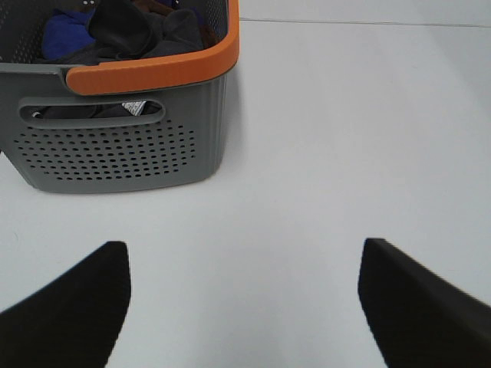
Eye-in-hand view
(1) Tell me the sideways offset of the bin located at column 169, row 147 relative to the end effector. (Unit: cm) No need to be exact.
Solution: 7 to the left
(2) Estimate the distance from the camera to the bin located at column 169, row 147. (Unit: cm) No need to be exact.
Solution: 39
